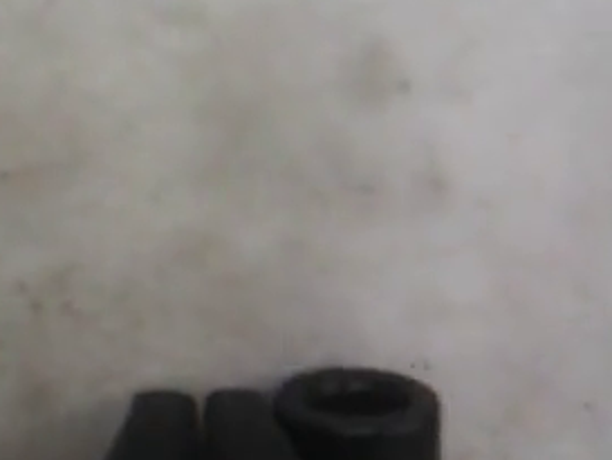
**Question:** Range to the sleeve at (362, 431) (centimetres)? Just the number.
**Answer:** 10.9

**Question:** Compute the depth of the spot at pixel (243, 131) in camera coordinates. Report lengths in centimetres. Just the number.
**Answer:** 11.6

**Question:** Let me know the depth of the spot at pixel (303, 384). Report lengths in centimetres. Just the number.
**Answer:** 11.9

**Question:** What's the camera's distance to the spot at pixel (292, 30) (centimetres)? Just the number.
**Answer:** 11.6

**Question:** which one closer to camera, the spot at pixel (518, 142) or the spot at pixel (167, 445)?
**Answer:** spot at pixel (167, 445)

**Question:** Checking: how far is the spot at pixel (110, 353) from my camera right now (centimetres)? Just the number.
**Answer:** 11.5

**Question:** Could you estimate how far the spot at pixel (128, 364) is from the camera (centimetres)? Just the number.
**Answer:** 11.6

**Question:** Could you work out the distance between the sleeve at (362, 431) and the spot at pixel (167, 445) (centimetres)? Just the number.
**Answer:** 1.9

